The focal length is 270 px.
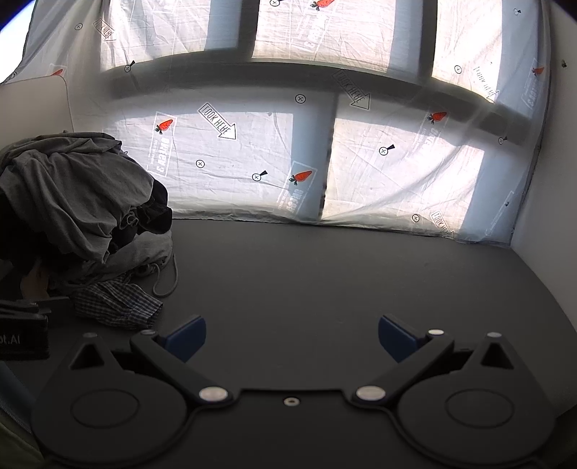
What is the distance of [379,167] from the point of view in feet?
2.627

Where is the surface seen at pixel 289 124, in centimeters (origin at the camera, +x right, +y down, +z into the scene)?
(-1.6, -36.7, 73.1)

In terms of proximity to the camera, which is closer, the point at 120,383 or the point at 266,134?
the point at 120,383

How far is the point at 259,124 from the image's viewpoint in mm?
730

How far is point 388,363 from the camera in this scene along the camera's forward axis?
46.3 cm

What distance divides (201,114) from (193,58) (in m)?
0.185

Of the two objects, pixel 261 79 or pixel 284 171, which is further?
pixel 284 171

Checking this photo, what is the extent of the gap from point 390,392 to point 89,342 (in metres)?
0.095

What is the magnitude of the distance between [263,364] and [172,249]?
45.0cm

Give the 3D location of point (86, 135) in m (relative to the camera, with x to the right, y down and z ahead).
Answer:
(-0.508, -0.280, 0.467)

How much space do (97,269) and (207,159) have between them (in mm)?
479

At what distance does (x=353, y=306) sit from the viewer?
59.6cm

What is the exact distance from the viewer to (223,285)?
618mm

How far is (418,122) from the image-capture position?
0.705 m

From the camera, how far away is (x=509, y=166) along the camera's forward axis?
0.750 meters

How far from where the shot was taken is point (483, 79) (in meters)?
0.587

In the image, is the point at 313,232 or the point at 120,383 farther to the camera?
the point at 313,232

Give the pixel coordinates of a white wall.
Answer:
(541, 180)
